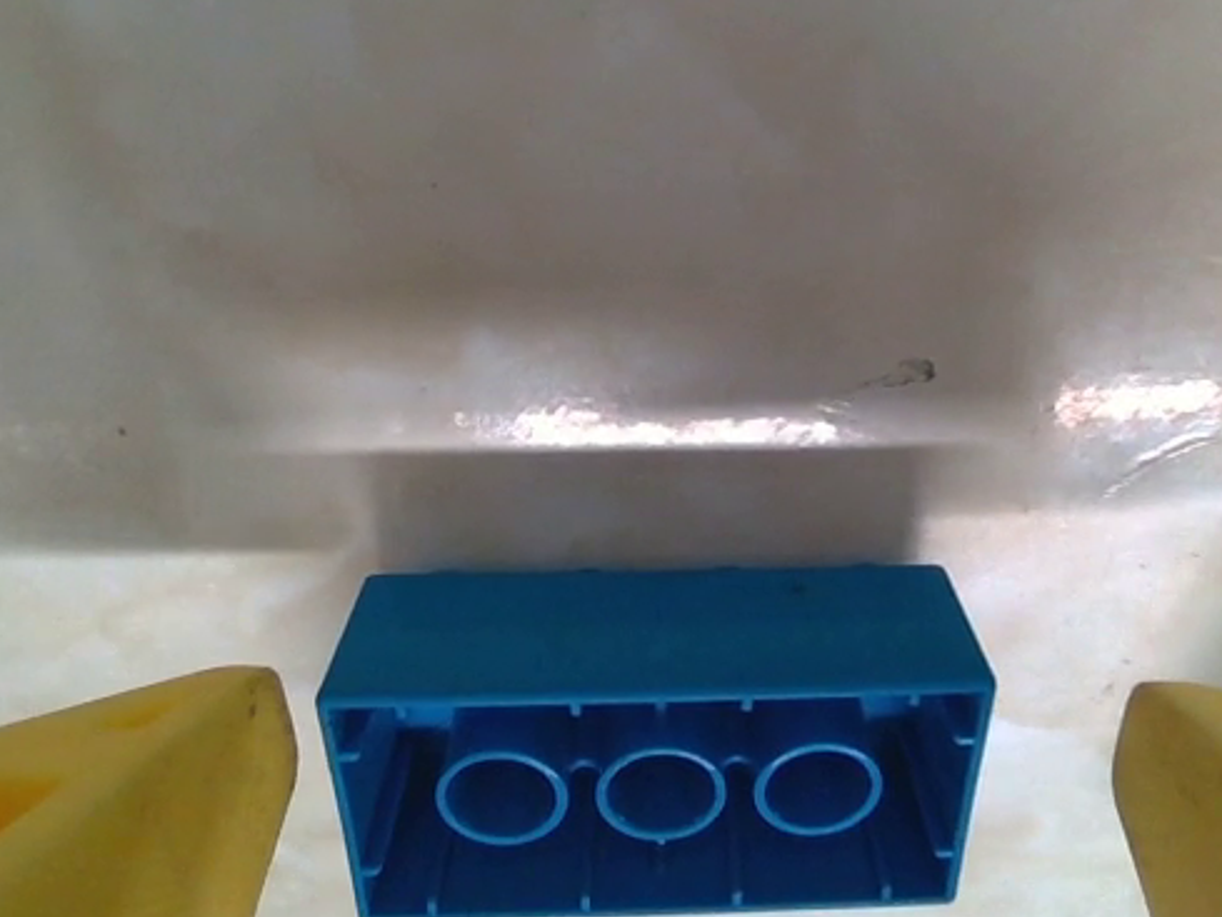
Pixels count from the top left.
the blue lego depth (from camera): 3.8 inches
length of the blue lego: 2.5 inches
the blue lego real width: 1.4 inches
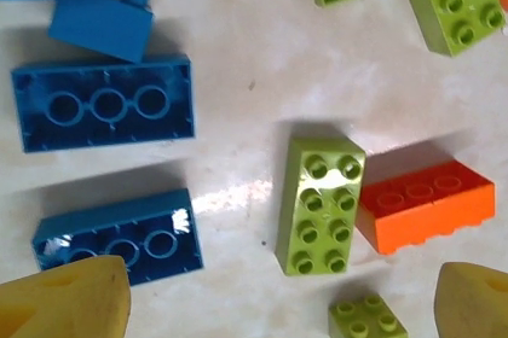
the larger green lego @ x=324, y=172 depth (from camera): 8.4 inches
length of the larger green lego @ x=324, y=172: 2.5 inches
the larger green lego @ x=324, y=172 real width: 1.4 inches
